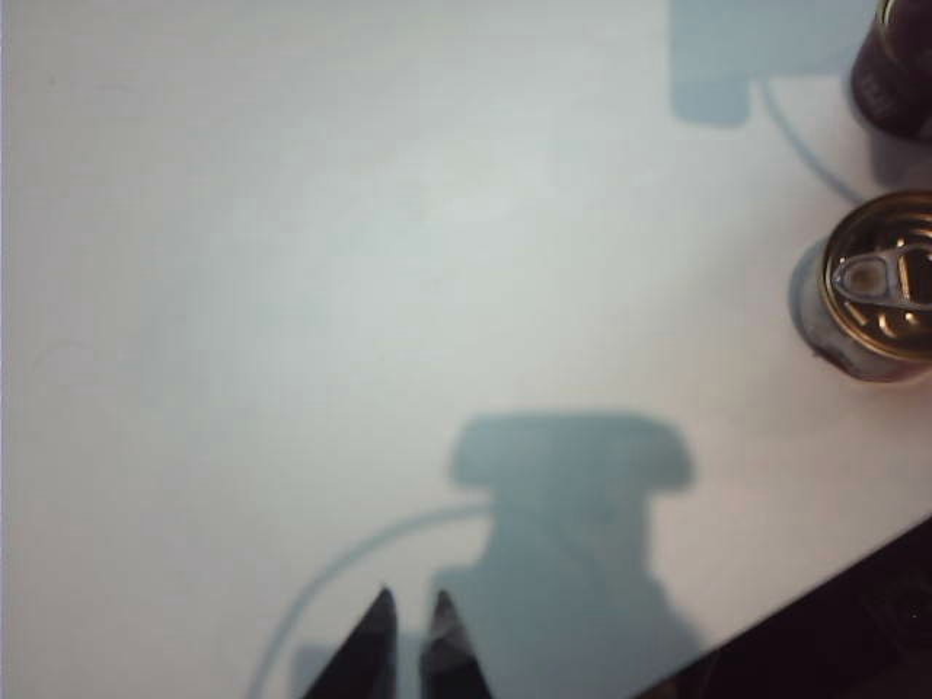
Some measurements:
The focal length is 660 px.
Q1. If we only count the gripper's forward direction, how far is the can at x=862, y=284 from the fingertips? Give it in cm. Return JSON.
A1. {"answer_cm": 12.2}

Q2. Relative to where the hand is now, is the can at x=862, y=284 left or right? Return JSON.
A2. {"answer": "right"}

